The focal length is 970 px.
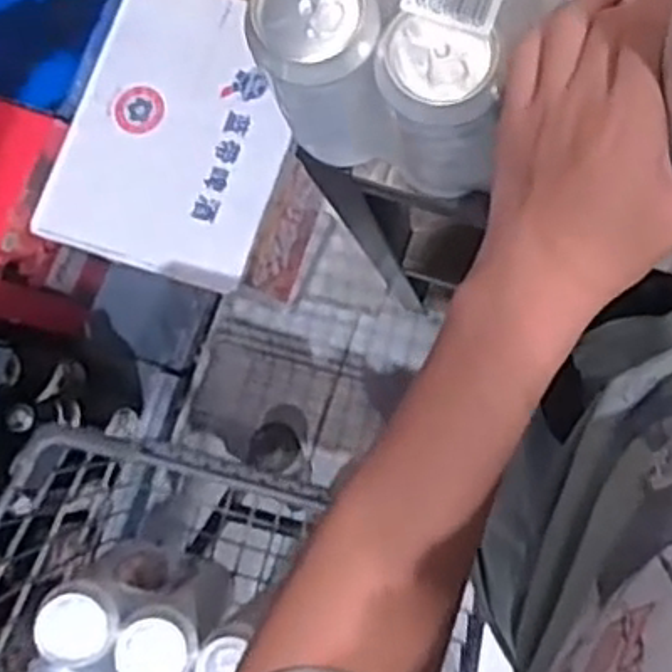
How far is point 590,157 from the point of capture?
0.379 meters

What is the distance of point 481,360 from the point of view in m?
0.398

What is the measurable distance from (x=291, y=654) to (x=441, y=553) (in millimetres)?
67

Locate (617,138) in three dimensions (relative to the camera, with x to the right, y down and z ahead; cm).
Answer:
(11.5, -8.0, 37.6)

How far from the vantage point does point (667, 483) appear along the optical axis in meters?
0.357

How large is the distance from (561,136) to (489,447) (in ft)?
0.428

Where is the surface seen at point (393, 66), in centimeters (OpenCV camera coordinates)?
(2.8, -12.8, 44.8)

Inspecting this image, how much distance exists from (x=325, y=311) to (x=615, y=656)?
1.240m

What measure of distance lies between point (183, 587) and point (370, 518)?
54.8 cm

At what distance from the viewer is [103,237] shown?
117.8cm

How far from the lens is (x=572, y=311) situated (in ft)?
1.261

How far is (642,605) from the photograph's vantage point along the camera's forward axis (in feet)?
0.929

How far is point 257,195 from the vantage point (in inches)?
44.93

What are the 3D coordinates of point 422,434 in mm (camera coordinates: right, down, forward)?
(37, 39, 409)

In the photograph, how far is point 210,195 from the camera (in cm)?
114.8

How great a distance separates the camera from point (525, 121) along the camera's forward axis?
0.407m

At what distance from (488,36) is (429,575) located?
23.8 centimetres
